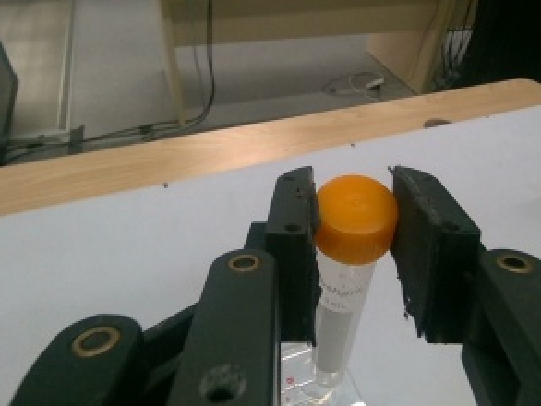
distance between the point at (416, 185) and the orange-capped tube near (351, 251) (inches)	0.9
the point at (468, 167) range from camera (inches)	15.9
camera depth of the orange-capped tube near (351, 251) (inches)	3.6
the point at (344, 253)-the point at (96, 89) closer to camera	point at (344, 253)
